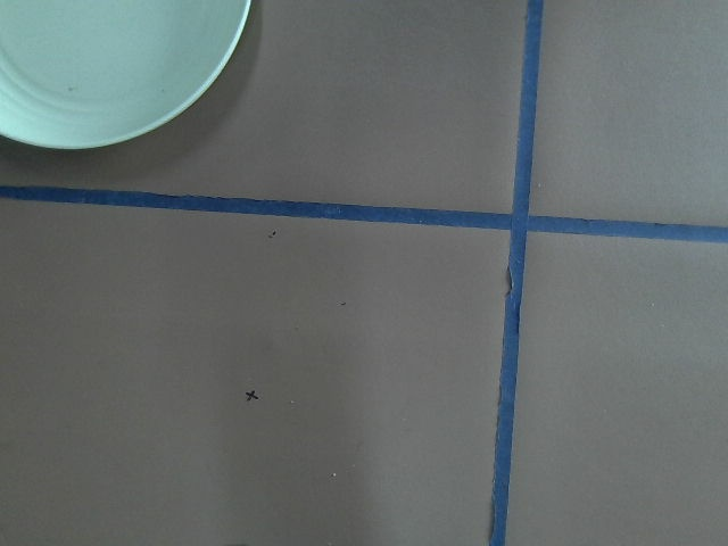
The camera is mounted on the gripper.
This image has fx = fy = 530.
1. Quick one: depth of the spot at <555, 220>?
33.9cm.
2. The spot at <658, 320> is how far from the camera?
33.7cm.
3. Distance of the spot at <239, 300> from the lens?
34.8cm.
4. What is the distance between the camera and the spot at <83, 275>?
35.2cm.
